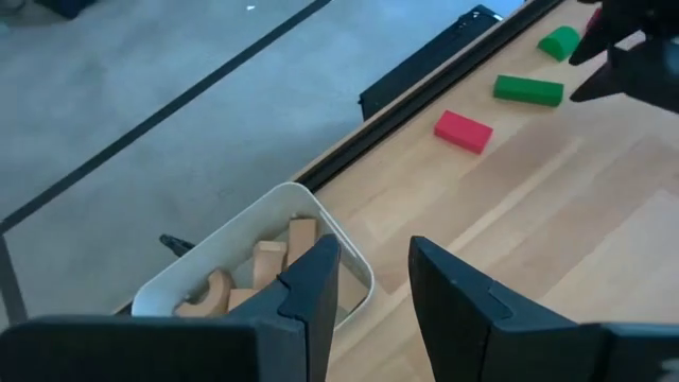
Prompt: If you slide a sheet of paper down over the printed photo from its top edge, which of the red block at (460, 131) or the tan wooden block at (270, 249) gets hidden first?
Options: the red block | the tan wooden block
Response: the red block

Prompt: After rotating the picture a whole turn, is the red block at (460, 131) on the right or left of the tan wooden block at (270, 249)?
Options: left | right
Response: right

Prompt: If the tan wooden block at (270, 249) were moved slightly rightward in the frame, would it get farther from the green block at (528, 90) in the image?
Options: yes | no
Response: no

Prompt: If the green block at (528, 90) were knocked straight sideways toward the closer of the photo's left and right edges, which edge would it head for, left or right?
Options: left | right
Response: right

